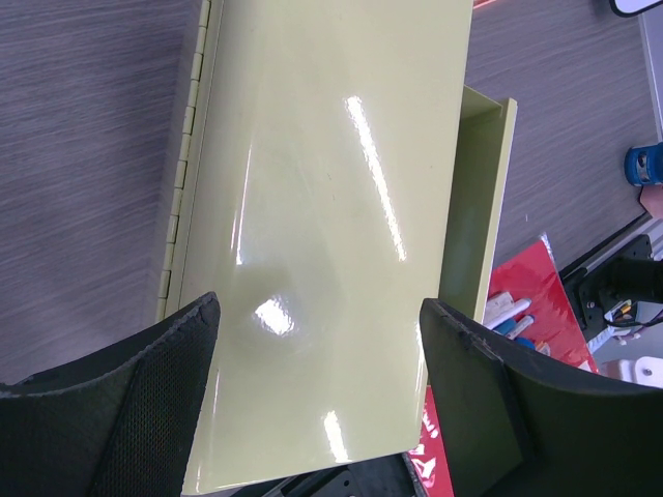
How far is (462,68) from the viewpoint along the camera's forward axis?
0.790 feet

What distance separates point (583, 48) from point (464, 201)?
421 millimetres

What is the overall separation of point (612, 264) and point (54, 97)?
71.8cm

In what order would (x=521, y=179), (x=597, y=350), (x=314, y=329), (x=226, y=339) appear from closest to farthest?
(x=226, y=339) → (x=314, y=329) → (x=521, y=179) → (x=597, y=350)

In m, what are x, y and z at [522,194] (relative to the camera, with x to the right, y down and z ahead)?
(0.251, -0.075, 0.534)

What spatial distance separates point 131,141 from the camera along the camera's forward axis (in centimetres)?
32.5

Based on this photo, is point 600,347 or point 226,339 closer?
point 226,339

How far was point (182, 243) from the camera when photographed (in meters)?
0.176

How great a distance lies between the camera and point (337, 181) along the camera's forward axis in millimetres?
193

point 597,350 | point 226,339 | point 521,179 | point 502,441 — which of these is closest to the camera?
point 502,441

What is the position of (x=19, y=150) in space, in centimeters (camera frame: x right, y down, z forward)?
(-22.8, -7.3, 29.2)

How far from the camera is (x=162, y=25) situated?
1.087ft

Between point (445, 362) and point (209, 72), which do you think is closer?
point (445, 362)

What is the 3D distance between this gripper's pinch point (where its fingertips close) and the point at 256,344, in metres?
0.045

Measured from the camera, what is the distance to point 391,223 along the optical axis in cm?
21.3

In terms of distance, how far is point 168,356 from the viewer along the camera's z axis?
0.098 metres

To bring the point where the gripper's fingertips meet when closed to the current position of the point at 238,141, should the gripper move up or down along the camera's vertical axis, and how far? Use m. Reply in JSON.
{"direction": "up", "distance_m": 0.064}

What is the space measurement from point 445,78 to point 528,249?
370mm

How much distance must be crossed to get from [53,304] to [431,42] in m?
0.320

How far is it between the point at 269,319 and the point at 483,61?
460 millimetres

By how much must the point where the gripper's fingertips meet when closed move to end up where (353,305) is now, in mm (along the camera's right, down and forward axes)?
(14, 9, 53)

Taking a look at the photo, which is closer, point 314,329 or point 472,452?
point 472,452

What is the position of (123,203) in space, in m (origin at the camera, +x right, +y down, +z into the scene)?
(-0.168, -0.038, 0.325)

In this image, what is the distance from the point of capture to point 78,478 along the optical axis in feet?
0.215

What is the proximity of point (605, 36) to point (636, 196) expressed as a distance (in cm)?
25.3

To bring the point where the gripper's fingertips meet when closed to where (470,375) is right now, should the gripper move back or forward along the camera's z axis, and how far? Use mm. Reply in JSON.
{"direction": "back", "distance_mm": 49}

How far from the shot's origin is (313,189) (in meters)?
0.187
